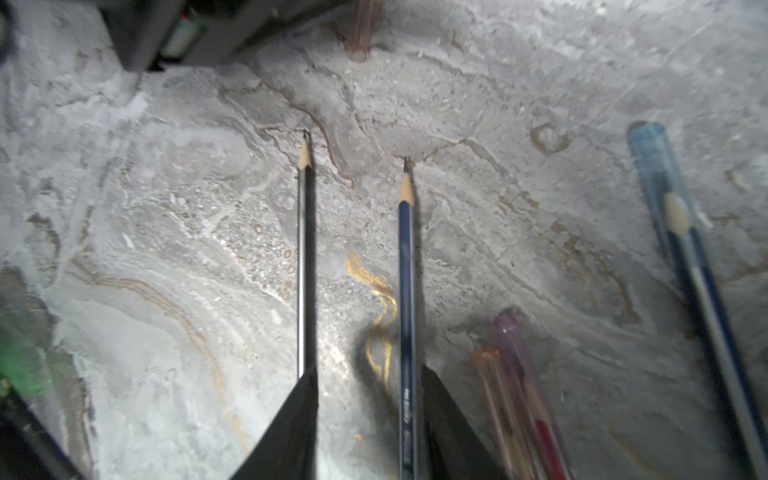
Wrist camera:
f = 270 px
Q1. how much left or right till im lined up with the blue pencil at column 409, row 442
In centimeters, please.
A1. right by 1.4 cm

